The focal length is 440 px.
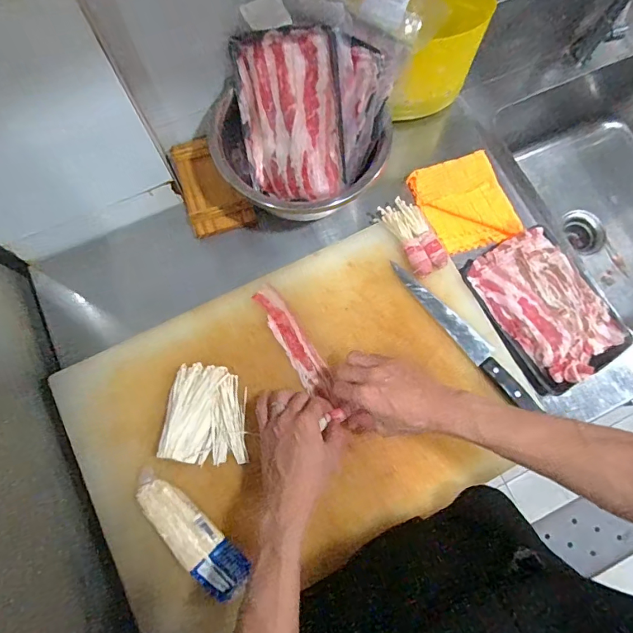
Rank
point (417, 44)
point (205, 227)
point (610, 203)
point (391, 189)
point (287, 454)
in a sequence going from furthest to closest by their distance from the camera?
point (610, 203)
point (391, 189)
point (205, 227)
point (417, 44)
point (287, 454)

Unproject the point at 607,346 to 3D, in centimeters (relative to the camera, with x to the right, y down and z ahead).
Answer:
(41.9, 4.4, 63.6)

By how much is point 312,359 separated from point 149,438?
0.24 metres

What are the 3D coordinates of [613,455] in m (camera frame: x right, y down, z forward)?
(0.260, 0.122, 0.387)

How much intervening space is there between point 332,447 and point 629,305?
0.86 metres

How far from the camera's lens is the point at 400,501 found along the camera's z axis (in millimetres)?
582

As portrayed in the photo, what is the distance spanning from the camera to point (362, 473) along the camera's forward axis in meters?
0.58

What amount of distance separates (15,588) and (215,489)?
22.0 centimetres

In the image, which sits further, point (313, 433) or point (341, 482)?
point (341, 482)

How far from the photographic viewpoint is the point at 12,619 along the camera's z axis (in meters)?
0.40

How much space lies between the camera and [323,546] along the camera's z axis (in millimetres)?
553

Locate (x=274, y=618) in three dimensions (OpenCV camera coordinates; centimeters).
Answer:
(-3.7, 26.7, 39.0)

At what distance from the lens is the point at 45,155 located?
1.798ft

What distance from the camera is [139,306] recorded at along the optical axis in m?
0.71

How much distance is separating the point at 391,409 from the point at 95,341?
18.58 inches

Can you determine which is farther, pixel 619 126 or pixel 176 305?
pixel 619 126

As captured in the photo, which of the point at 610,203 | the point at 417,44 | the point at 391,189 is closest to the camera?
the point at 417,44

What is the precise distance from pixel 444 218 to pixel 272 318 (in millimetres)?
308

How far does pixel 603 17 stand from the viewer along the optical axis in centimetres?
80.2

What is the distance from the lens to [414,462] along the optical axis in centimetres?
59.2

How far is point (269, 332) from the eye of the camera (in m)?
0.62

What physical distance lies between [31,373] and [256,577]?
1.373 ft

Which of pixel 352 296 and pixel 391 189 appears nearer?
pixel 352 296
